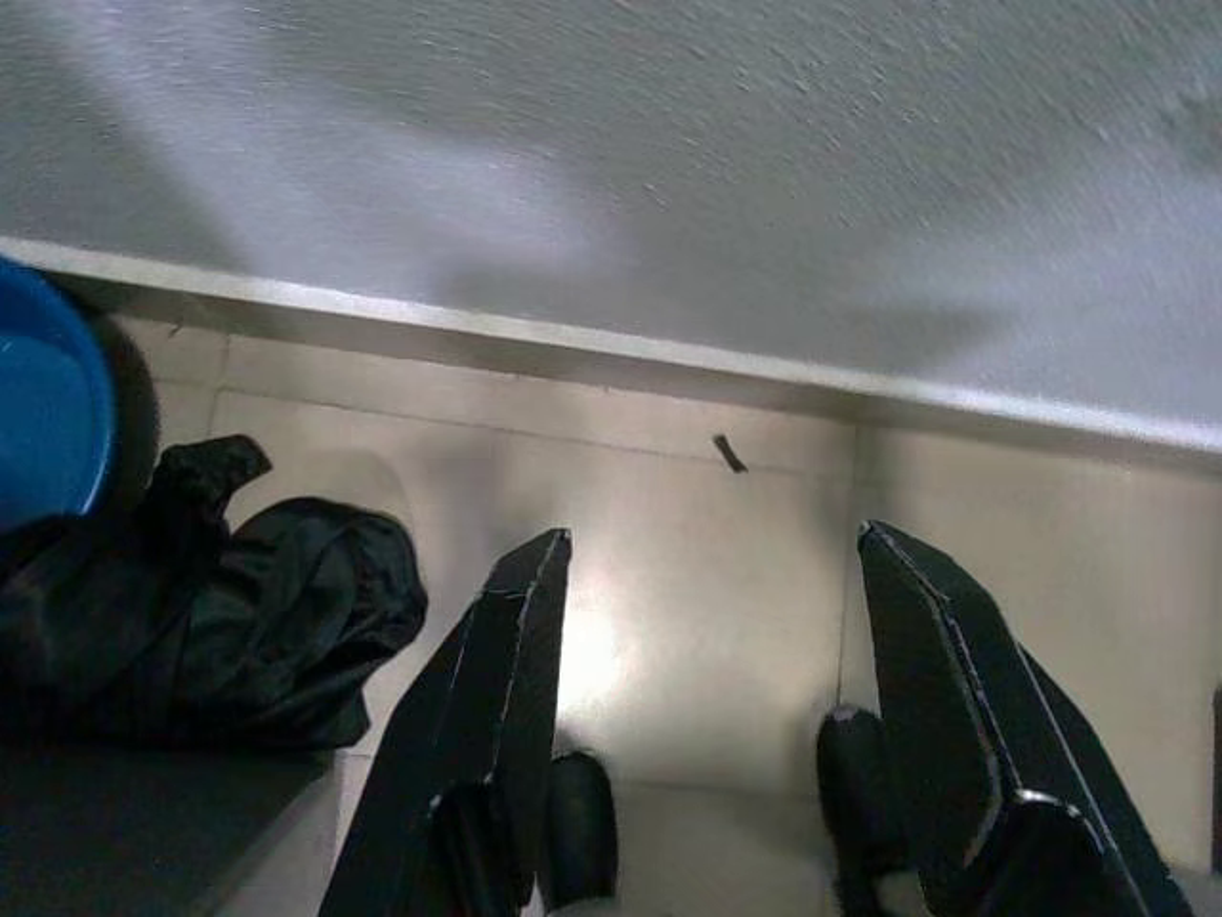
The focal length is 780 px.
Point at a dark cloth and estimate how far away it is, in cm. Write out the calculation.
Location: (212, 610)
Endpoints: (213, 438), (213, 747)
Size in pixels = 747 - 438 = 309 px
Physical size: about 24.4 cm
Distance from the camera = focal length * physical size / size in pixels = 780 * 24.4 / 309 = 61.6 cm
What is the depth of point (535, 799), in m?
0.084
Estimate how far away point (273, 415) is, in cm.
67.5
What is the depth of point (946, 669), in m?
0.081
